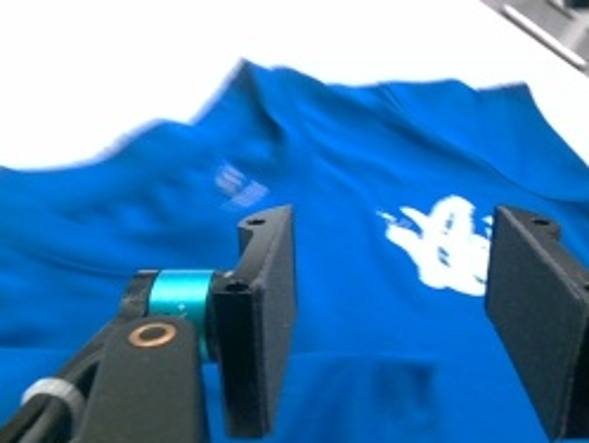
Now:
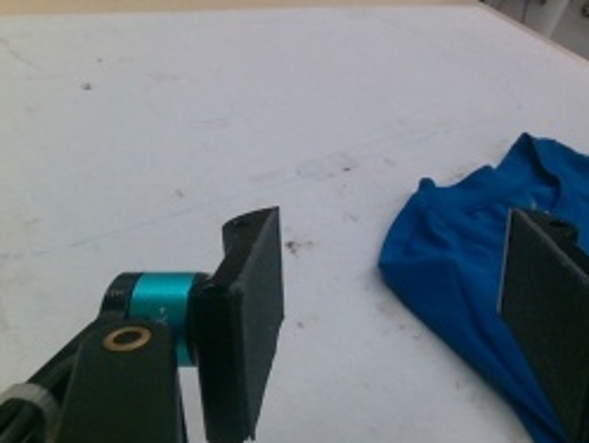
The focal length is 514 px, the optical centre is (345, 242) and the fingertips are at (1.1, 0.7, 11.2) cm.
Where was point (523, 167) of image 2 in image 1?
[242, 110]
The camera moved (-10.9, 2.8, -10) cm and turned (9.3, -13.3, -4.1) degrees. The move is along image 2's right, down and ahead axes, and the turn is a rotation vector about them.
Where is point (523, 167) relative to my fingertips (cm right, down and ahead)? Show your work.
Same point in image 1: (242, 110)
Lens distortion: small
Without the rotation = (242, 110) rotated by (-9.3, 13.3, 4.1) degrees = (370, 195)
Shift in x = 370 − 523 = -153 px
Pixels from centre = 370 − 345 = 25 px
Depth = (focal length × move right − pixels from centre × move ahead) / shift = (514 × (-10.9) − 25 × (-10)) / (-153) = (-5602.6 − (-250)) / (-153) = -5352.6 / (-153) = 35.0 cm
Right of the camera = (x − centre x) × depth / focal length = (523 − 345) × 35.0 / 514 = 12.1 cm
Down from the camera = (y − centre y) × depth / focal length = (167 − 242) × 35.0 / 514 = -5.1 cm
Offset = (right, down, depth) − fingertips = (12.1, -5.1, 35.0) − (1.1, 0.7, 11.2) = (11.0, -5.8, 23.8) cm
Between the fingers? no
